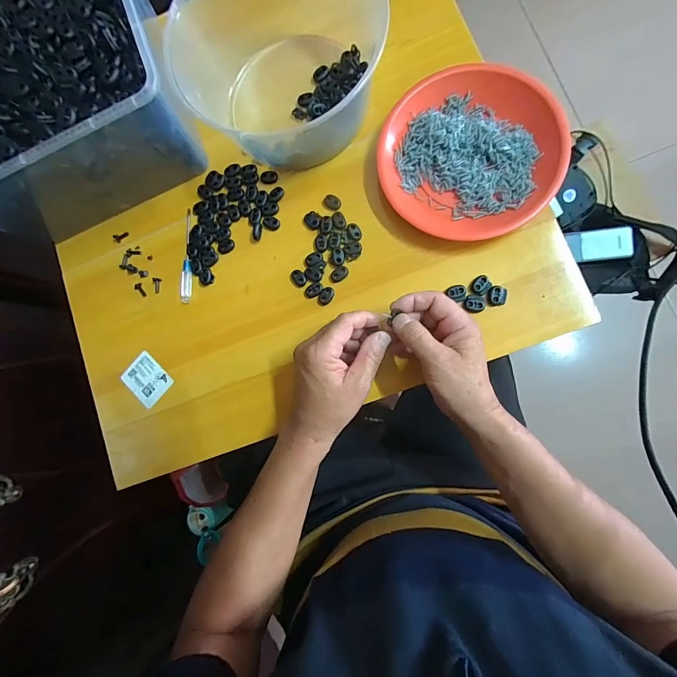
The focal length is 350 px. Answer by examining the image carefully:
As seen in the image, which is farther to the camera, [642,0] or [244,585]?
[642,0]

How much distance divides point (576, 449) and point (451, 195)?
2.629 ft

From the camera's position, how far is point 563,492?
0.303 meters

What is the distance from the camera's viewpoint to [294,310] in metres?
0.416

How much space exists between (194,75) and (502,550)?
23.56 inches

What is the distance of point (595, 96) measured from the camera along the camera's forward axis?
1.310 meters

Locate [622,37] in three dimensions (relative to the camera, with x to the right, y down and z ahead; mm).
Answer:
(983, -1043, 1202)

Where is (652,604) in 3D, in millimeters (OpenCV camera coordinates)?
(250, 212, 277)

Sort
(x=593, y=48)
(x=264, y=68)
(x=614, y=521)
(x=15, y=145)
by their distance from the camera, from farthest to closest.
(x=593, y=48) > (x=264, y=68) > (x=15, y=145) > (x=614, y=521)

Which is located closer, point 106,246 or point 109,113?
point 109,113

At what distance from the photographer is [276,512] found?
324 mm

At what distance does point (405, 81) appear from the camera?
421 millimetres

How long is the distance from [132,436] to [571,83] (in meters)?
1.858

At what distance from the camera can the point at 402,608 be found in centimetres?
26.1

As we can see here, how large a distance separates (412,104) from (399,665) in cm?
50.5

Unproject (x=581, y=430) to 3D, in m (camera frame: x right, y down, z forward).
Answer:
(0.590, 0.223, 0.842)

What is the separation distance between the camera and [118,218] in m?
0.461

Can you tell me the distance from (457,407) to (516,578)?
14.5cm

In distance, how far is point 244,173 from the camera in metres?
0.441

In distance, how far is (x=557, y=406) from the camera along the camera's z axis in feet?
2.879

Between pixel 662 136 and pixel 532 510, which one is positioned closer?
pixel 532 510

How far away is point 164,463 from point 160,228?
0.997ft

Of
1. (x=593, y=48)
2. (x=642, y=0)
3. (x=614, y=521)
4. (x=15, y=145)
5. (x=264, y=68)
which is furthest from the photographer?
(x=593, y=48)
